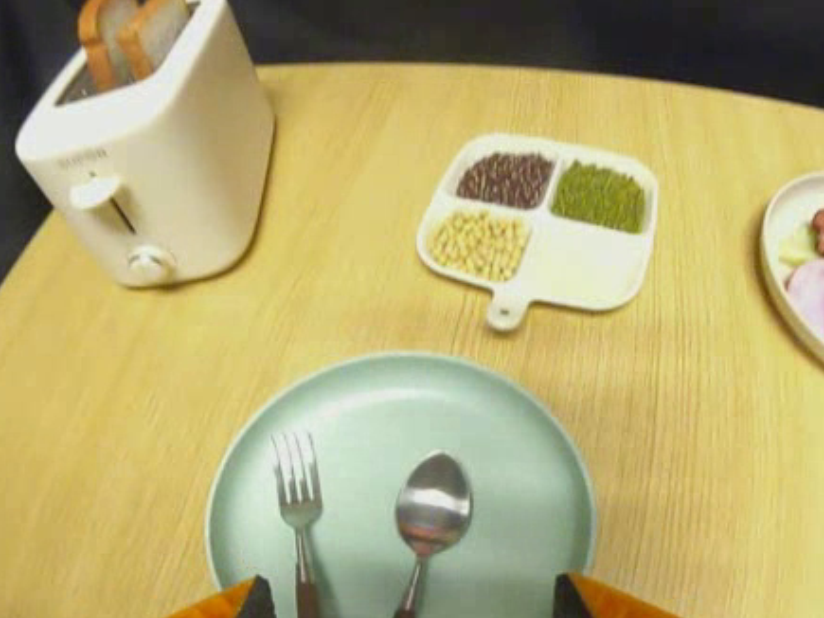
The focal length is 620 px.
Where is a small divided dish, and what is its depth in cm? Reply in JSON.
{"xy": [580, 266], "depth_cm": 41.7}
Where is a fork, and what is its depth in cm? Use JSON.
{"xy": [294, 446], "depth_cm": 35.6}
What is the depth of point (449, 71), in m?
0.631
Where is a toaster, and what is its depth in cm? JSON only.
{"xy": [143, 152], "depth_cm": 33.2}
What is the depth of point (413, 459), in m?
0.351
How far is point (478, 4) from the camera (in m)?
0.611
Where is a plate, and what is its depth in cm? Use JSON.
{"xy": [387, 408], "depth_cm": 37.0}
